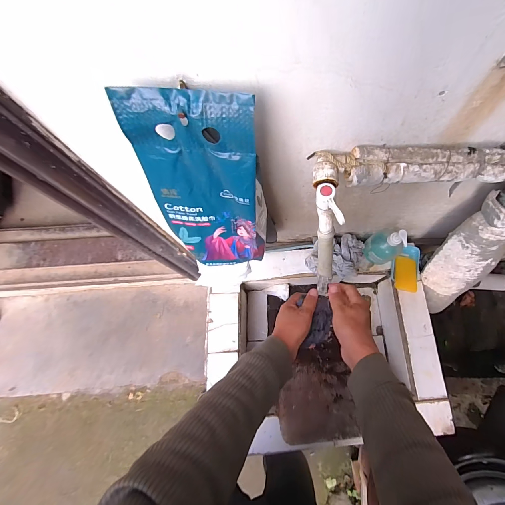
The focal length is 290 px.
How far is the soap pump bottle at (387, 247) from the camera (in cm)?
75.2
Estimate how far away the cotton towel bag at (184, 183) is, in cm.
39.3
